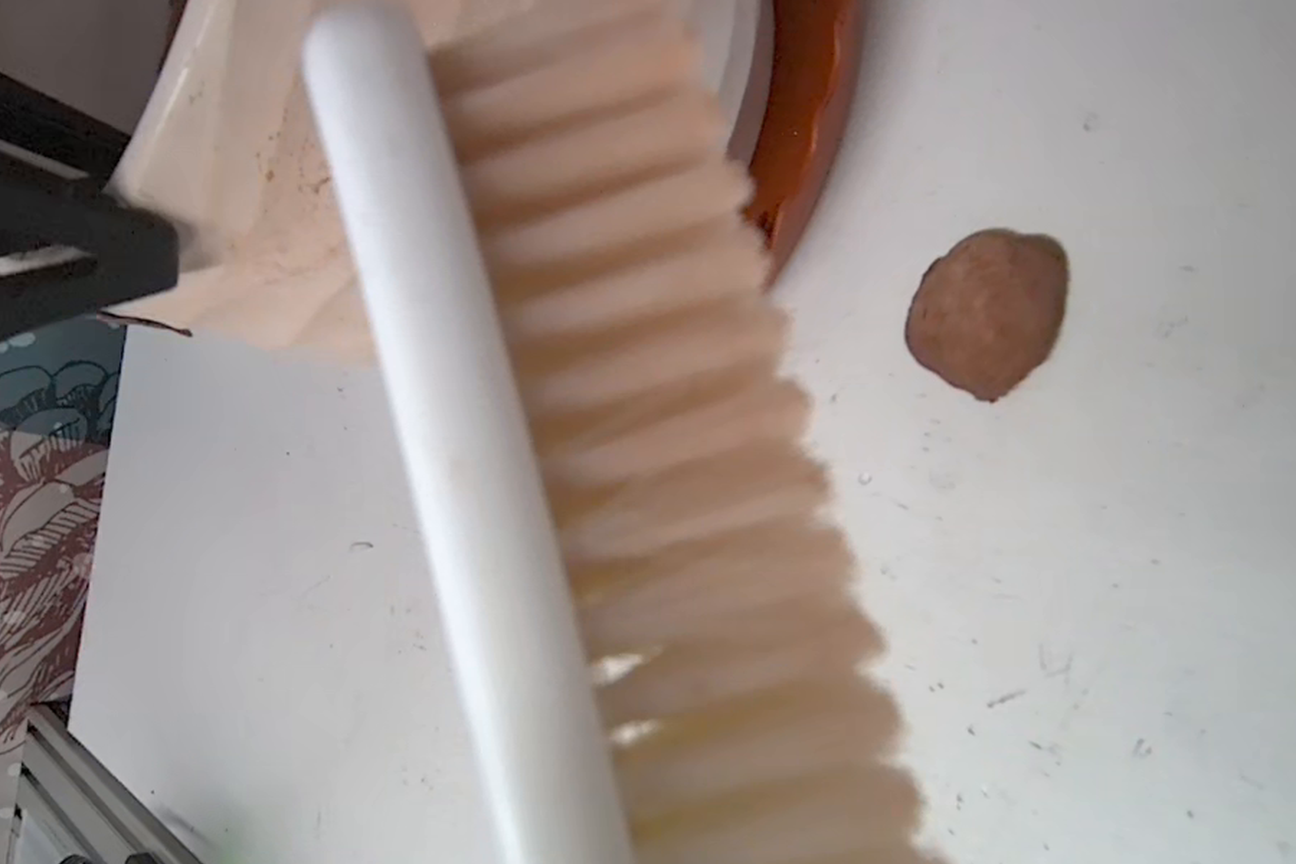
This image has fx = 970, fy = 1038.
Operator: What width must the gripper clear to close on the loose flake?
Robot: 39 millimetres
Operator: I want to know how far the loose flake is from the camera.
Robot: 251 millimetres
